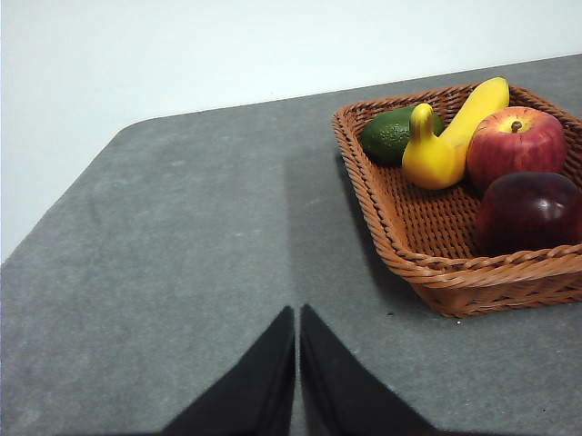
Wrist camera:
Measured in 3D, the distance from the surface at column 232, row 27 to the red apple @ column 515, row 145 is 50.2 centimeters.
With the yellow gourd-shaped fruit @ column 430, row 154 set to zero depth, the banana @ column 478, row 109 sits at 5.8 centimeters.
The wicker basket @ column 427, row 262 appears at a camera distance of 22.0 centimeters.
Measured point to point, the green avocado @ column 391, row 133 and the yellow gourd-shaped fruit @ column 430, row 154 are 9.2 centimeters apart.
